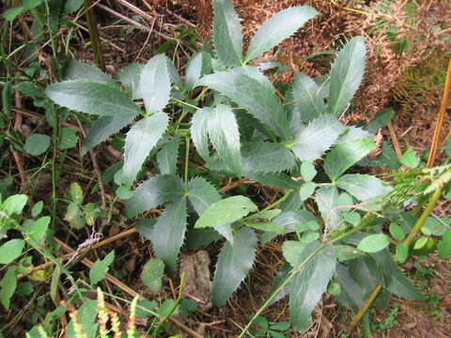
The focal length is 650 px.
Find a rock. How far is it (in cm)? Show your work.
Location: (197, 278)
Edges: (194, 253), (203, 310)
Size in the image = sqrt((203 - 194)^2 + (310 - 253)^2) = 58 px
Physical size: about 7.6 cm
Depth = focal length * physical size / size in the image = 650 * 7.6 / 58 = 85.2 cm
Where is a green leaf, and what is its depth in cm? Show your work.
Location: (91, 98)
Edges: (46, 89), (140, 110)
Size in the image = sqrt((140 - 46)^2 + (110 - 89)^2) = 96 px
Physical size: about 10.6 cm
Depth = focal length * physical size / size in the image = 650 * 10.6 / 96 = 71.8 cm
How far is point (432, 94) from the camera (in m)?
0.914
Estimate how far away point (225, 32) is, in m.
0.751
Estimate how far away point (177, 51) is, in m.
0.949
